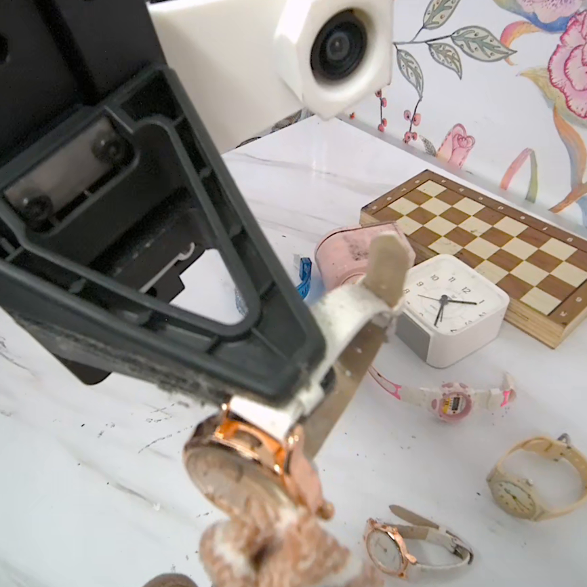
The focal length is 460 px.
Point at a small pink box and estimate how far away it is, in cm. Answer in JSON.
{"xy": [346, 245], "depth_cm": 46.2}
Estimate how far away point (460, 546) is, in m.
0.308
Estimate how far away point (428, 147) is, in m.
0.709
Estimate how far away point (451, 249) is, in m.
0.482
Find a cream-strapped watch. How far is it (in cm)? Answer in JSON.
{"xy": [387, 538], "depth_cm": 31.2}
